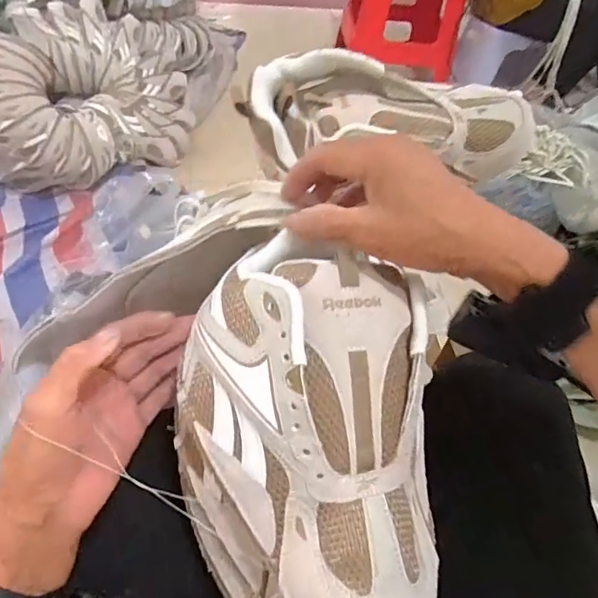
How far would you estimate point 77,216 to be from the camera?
1151 millimetres

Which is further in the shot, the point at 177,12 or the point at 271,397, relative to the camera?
the point at 177,12

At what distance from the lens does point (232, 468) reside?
26.7 centimetres

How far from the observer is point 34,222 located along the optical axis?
1.156 m

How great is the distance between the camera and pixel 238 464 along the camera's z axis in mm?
264

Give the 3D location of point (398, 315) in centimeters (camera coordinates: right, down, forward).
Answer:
(5.8, 1.0, 27.7)

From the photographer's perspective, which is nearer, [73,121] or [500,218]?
[500,218]

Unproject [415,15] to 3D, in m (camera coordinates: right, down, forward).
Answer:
(0.475, -1.160, 1.947)

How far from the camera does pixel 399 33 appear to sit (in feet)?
6.659

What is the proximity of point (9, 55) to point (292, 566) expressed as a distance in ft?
4.374

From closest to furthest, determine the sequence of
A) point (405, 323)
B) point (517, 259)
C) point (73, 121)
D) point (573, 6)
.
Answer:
point (517, 259)
point (405, 323)
point (73, 121)
point (573, 6)

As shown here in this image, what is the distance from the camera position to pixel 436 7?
6.046ft

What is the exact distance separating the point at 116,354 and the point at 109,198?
963 millimetres

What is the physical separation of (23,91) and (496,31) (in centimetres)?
155.9

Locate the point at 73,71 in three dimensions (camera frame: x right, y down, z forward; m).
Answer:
(-0.578, -0.583, 1.221)

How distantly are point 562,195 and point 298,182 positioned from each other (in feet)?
3.577

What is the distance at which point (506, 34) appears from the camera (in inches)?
67.52

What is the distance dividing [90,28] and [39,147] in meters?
0.391

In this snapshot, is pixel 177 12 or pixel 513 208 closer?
pixel 513 208

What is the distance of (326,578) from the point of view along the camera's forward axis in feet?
0.788

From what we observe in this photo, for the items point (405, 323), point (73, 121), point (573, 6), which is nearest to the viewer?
point (405, 323)

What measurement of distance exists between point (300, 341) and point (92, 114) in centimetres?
116.5

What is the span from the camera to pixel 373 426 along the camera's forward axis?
0.262 metres
